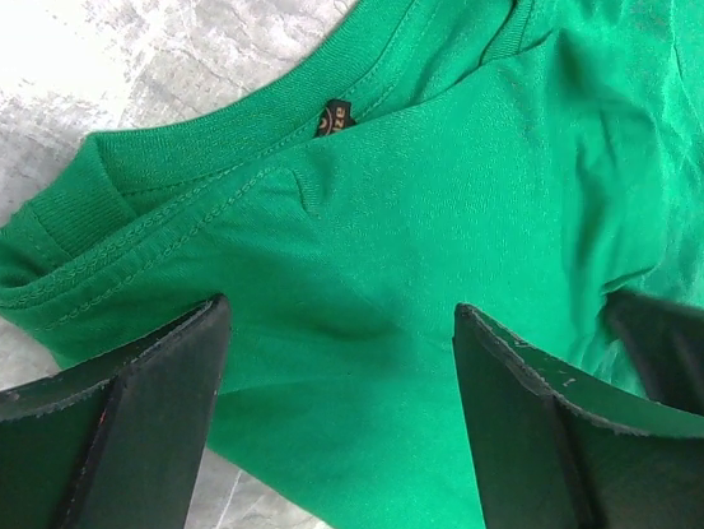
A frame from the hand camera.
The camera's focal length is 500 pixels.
Along the depth axis, the spot at (301,384) lies beyond the spot at (131,323) by 4 centimetres.
The actual distance between the spot at (401,268) and the spot at (402,356) is close to 4 centimetres.
Measured point to point, the spot at (131,323) and the spot at (411,244) are 10 centimetres apart.
Going straight from the spot at (238,332) to the spot at (315,315) covers 3 centimetres.
The estimated depth of the spot at (401,268) from the camera is 18 centimetres.
The camera is separated from the spot at (238,332) by 16 centimetres.
The z-distance from the camera to the spot at (411,244) is 19 centimetres.
The distance from the camera to the spot at (315,315) comes out to 17 centimetres.
